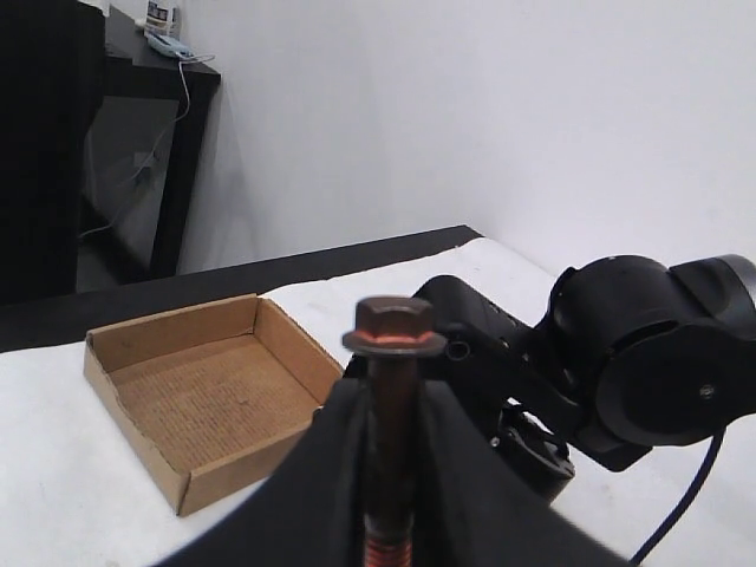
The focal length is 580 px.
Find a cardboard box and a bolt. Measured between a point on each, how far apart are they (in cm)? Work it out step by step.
Cardboard box: at (210, 389), depth ≈ 47.4 cm
Bolt: at (392, 333), depth ≈ 10.4 cm
Offset across the image ≈ 16.7 cm
Depth offset = 47.4 − 10.4 = 37.0 cm
Straight-line distance = √(offset across the image² + depth offset²) = √(16.7² + 37.0²) = 40.6 cm
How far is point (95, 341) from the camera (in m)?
0.438
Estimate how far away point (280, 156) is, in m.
1.275
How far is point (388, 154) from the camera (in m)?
1.068
